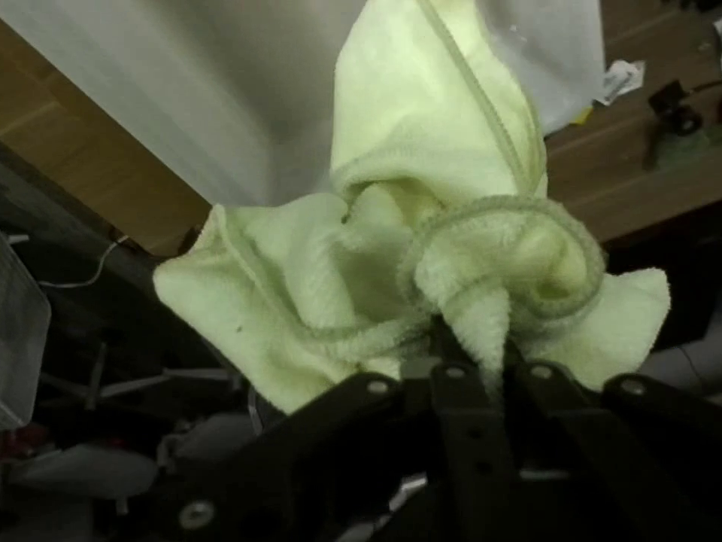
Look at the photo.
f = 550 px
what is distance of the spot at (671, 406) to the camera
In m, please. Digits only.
0.112
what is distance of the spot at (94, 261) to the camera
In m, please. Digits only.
2.108
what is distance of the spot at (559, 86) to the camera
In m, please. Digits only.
0.372
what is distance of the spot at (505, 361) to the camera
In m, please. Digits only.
0.137
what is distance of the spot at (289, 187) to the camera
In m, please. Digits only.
0.449
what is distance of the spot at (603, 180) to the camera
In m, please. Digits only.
0.951
